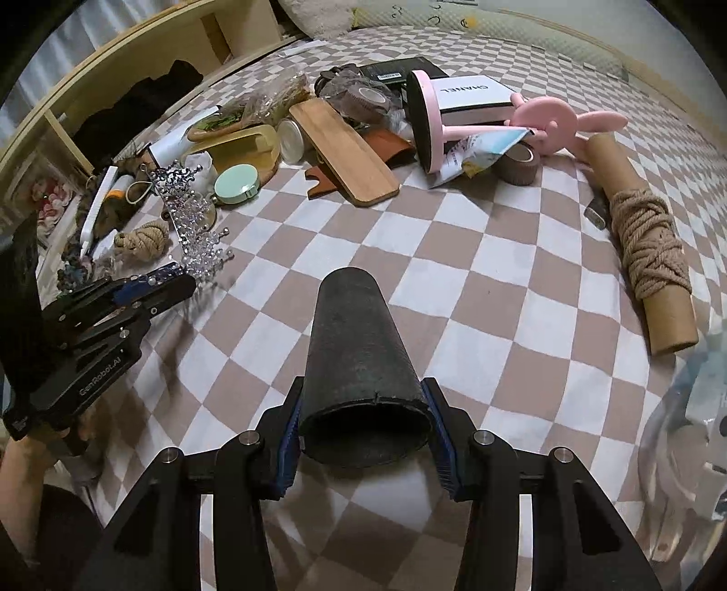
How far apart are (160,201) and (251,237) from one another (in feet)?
0.686

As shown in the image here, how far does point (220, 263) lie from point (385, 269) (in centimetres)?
12.2

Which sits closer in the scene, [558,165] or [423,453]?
[423,453]

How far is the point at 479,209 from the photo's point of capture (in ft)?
0.634

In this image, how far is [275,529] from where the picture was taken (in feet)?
0.380

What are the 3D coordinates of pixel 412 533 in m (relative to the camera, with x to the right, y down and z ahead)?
(0.023, 0.111, 0.107)

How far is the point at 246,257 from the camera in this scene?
21.5cm

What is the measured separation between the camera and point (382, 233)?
0.650ft

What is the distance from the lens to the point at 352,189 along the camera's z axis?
0.212m

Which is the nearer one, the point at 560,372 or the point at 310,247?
the point at 560,372

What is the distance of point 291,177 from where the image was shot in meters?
0.263

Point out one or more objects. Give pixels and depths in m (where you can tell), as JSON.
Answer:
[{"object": "crown", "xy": [196, 227]}, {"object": "black foam tube", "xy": [359, 346], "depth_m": 0.106}, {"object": "clear plastic container", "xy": [682, 432]}]

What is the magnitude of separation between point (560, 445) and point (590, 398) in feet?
0.113

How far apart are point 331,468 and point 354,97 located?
298 millimetres

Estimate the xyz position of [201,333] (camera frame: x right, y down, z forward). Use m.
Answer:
(-0.125, 0.015, 0.186)

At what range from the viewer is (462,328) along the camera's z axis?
0.153 m

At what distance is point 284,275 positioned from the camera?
0.196m
